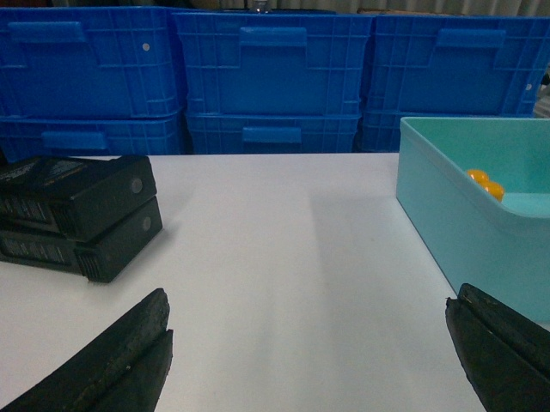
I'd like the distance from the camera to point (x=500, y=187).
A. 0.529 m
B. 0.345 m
B
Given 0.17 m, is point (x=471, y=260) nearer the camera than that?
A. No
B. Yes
A
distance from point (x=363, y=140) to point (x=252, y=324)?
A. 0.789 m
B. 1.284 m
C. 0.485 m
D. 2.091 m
C
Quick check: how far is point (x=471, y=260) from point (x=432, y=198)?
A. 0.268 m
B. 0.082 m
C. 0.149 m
B
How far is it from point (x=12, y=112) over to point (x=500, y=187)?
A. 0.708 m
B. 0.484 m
A
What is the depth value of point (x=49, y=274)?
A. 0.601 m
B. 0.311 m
B
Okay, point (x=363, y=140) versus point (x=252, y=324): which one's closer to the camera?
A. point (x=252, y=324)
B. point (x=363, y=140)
A
